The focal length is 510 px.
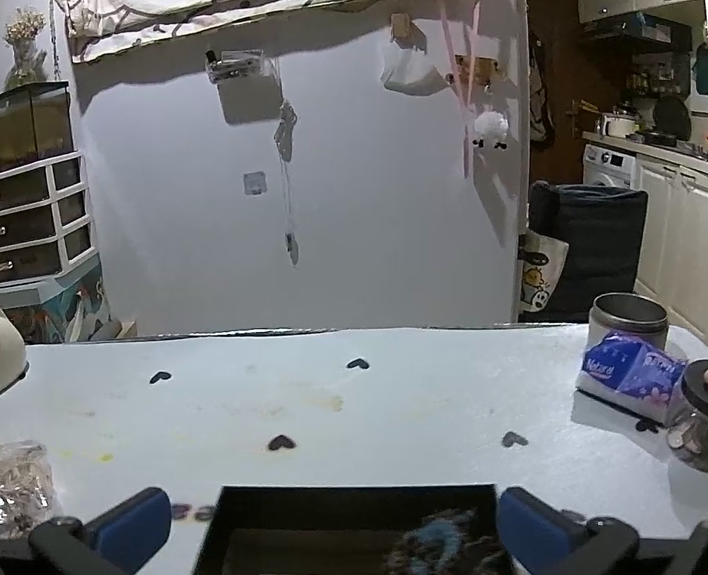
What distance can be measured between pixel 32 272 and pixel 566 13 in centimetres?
339.5

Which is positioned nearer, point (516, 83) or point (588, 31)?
point (516, 83)

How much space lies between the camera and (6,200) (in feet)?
3.329

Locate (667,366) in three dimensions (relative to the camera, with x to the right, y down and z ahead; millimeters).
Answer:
(345, 73, 473)

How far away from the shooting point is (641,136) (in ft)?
7.978

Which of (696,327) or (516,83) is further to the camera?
(696,327)

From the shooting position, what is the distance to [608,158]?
8.738ft

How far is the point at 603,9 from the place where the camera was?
8.269 feet

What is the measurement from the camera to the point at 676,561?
6.1 cm

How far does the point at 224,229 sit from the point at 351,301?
388 millimetres

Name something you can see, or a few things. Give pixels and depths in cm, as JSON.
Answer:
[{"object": "black box", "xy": [218, 523], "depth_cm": 31.4}, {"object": "dark blue-streaked scrunchie", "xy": [439, 563], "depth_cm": 27.8}]

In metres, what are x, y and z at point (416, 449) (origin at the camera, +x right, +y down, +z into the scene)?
(0.061, 0.155, 0.468)

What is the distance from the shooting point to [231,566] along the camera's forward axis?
0.324m

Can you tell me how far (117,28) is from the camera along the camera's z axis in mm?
1047

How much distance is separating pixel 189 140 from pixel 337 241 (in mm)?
463

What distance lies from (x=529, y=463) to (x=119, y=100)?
124.8 cm

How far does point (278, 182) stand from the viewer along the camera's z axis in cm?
125.1

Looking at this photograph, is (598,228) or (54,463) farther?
(598,228)
